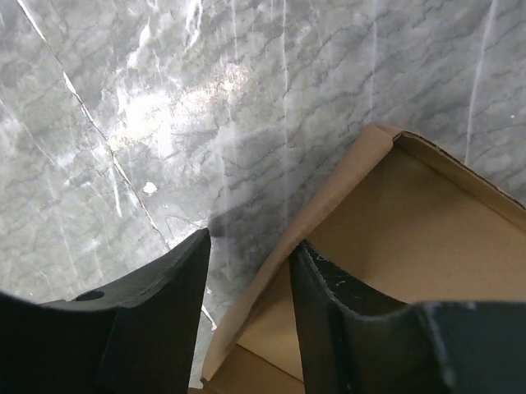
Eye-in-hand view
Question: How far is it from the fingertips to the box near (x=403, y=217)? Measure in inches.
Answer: 2.7 inches away.

